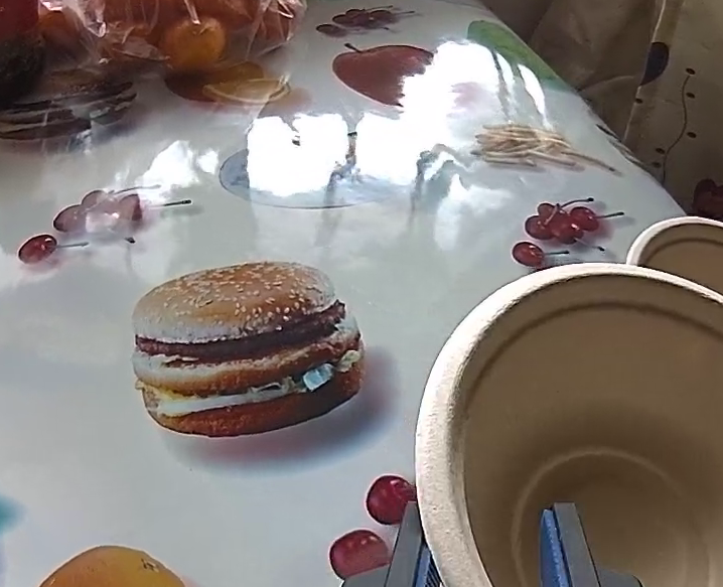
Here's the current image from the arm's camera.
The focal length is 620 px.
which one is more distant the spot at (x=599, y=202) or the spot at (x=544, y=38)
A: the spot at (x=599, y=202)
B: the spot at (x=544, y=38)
B
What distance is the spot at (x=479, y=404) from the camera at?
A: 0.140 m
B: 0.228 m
A
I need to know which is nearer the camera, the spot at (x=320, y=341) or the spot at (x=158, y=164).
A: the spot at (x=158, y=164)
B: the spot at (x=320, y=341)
B
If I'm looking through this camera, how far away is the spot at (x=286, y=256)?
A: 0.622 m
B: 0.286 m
B
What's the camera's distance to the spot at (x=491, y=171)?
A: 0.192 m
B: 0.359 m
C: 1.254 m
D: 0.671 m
B
